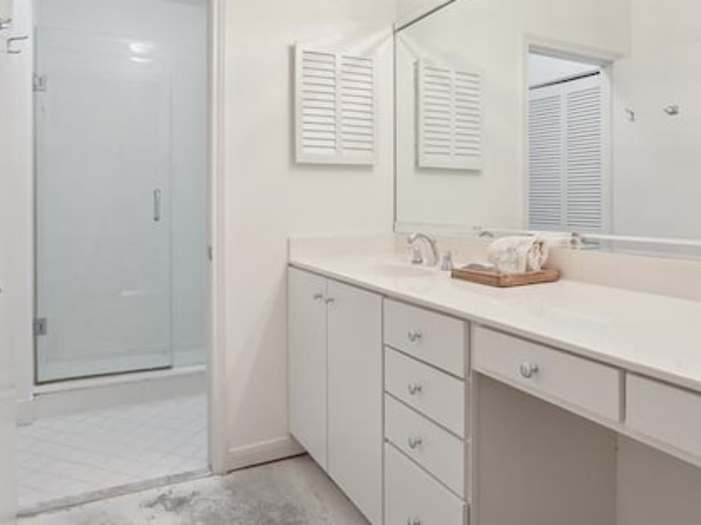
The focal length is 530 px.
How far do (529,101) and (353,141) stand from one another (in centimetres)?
79

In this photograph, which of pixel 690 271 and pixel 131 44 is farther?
pixel 131 44

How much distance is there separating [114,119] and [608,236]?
271cm

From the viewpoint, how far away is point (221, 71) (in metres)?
2.04

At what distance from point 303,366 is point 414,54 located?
1429mm

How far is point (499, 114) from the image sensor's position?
1.91 m

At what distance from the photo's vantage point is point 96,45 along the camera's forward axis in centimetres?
293

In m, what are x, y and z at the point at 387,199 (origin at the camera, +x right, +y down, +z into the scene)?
(0.17, -0.29, 2.43)

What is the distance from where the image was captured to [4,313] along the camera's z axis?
1546 mm

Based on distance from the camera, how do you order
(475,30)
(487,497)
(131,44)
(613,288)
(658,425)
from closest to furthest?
(658,425), (487,497), (613,288), (475,30), (131,44)

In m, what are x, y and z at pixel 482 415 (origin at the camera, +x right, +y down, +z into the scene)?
(0.30, 0.34, 1.22)

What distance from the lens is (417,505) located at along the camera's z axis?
1.40 m

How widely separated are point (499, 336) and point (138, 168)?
2.67m

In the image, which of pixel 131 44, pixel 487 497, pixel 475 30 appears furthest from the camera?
pixel 131 44

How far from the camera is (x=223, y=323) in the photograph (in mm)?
2135

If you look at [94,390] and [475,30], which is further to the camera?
[94,390]

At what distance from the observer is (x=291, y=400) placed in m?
2.25

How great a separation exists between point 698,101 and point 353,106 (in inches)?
52.7

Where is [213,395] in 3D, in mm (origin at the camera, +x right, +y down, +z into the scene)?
(-552, 528, 2147)

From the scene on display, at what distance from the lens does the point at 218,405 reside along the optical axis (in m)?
2.15

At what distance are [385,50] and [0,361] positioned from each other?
191 centimetres

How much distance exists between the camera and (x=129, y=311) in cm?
318

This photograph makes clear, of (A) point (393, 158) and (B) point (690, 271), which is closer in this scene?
(B) point (690, 271)
